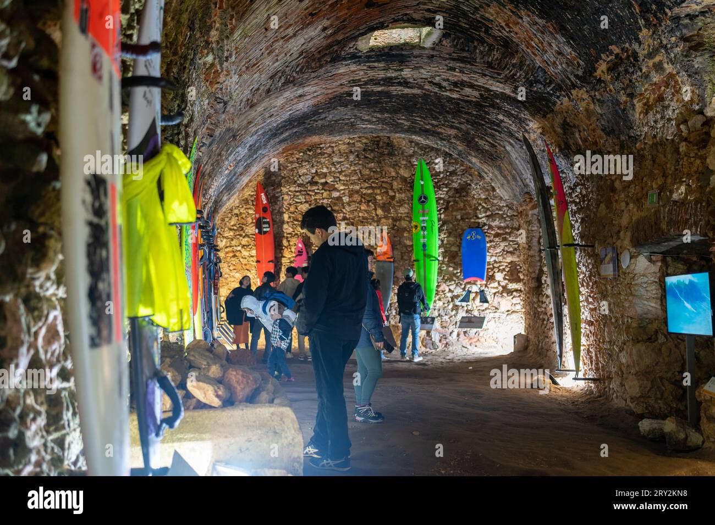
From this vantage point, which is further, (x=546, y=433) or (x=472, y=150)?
(x=472, y=150)

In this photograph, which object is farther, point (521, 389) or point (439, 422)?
point (521, 389)

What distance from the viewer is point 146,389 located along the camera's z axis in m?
1.84

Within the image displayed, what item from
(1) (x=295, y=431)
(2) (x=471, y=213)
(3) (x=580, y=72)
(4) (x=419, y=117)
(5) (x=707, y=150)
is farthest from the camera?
(2) (x=471, y=213)

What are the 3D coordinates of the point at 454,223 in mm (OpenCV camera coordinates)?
(1561, -627, 9242)

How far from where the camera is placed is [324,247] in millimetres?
2977

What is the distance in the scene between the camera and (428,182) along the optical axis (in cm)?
920

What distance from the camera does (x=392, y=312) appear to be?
9.24 m

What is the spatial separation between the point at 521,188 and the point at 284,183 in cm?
381

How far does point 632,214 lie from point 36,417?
4.43 metres

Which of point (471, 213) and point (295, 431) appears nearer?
point (295, 431)

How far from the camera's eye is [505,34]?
192 inches

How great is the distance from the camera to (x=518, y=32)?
473 cm

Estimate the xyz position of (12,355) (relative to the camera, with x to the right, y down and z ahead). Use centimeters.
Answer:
(-86, 23, 143)

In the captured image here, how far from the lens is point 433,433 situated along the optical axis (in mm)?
3830

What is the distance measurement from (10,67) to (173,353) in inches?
76.9

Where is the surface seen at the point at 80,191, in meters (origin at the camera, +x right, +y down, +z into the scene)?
(-0.70, -0.18, 1.45)

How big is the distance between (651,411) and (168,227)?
4.08 meters

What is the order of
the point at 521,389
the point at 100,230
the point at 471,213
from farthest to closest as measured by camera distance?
1. the point at 471,213
2. the point at 521,389
3. the point at 100,230

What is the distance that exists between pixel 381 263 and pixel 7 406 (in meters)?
7.90

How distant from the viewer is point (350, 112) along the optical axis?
776cm

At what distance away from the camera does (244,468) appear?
7.95 ft

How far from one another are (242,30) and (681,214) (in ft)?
10.6
